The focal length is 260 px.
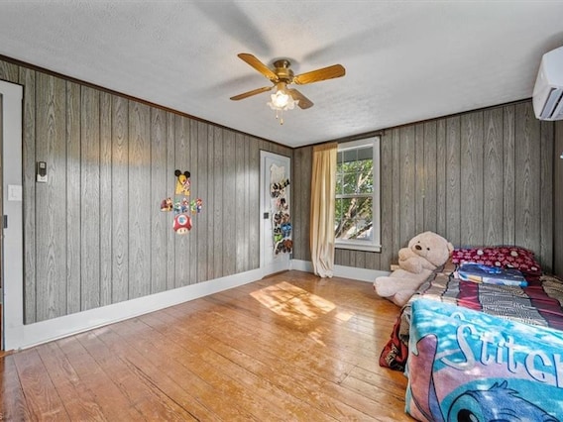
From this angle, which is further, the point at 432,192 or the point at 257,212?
the point at 257,212

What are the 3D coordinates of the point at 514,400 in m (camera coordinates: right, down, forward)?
(1.00, 0.81, 1.12)

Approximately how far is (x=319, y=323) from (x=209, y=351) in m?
1.12

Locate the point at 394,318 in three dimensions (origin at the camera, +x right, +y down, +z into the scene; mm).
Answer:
(1206, 1147, 2767)

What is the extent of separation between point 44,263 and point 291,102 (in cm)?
258

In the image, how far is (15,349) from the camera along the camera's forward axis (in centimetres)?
208

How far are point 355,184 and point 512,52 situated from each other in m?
2.52

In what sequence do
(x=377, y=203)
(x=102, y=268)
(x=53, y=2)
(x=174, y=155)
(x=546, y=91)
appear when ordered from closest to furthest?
(x=53, y=2)
(x=546, y=91)
(x=102, y=268)
(x=174, y=155)
(x=377, y=203)

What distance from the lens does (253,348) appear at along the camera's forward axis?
2166mm

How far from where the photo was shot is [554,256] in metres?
2.84

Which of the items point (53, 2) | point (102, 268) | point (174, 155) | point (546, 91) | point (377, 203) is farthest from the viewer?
point (377, 203)

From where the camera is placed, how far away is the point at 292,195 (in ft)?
16.9

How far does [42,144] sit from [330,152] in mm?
3765

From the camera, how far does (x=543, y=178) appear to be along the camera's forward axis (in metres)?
2.91

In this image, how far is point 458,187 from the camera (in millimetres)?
3402

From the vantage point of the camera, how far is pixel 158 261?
303cm

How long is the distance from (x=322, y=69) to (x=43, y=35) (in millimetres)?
2013

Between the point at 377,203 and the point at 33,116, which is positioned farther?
the point at 377,203

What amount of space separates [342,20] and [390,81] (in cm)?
103

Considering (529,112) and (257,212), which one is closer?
(529,112)

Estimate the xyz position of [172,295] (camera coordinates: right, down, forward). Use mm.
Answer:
(-1341, 1044, 3152)

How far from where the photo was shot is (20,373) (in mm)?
1790

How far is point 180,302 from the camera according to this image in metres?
3.21
